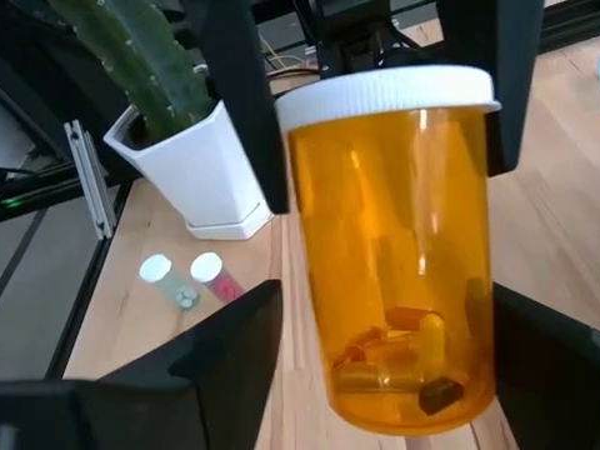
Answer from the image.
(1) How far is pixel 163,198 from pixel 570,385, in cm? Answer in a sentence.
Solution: A string stretched from pixel 163,198 to pixel 570,385 would measure 54.4 cm.
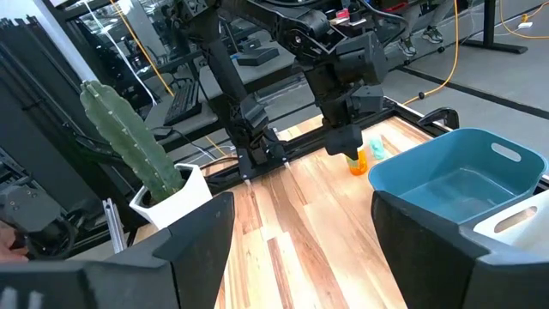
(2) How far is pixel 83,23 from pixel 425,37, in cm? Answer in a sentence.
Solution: A string stretched from pixel 83,23 to pixel 425,37 would measure 384.2 cm.
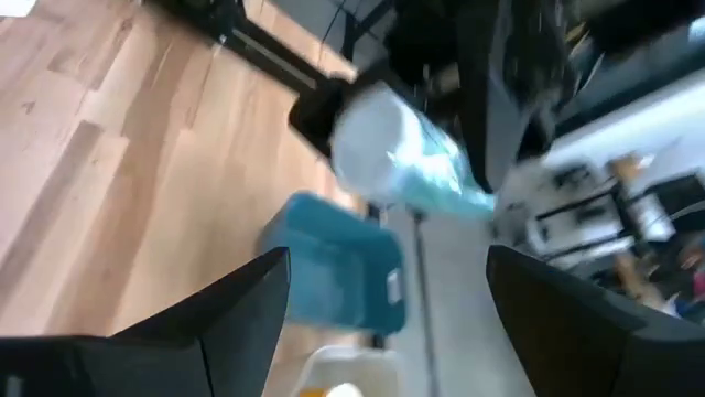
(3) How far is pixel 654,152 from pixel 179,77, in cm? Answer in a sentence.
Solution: A string stretched from pixel 654,152 to pixel 179,77 would measure 433.0 cm.
